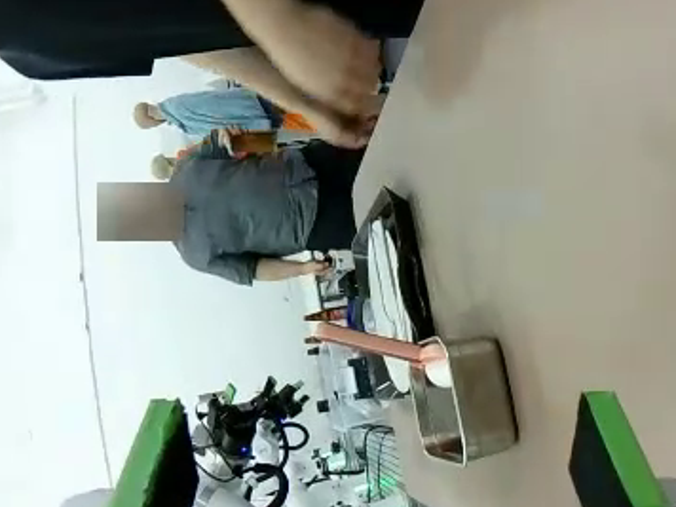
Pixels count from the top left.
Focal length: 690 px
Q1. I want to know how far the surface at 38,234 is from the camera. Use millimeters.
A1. 5231mm

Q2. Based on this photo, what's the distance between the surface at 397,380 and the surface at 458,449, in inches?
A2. 12.4in

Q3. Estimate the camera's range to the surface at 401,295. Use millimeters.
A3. 913mm

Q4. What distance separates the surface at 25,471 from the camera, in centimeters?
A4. 468.8cm

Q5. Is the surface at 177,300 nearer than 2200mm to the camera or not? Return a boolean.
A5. false

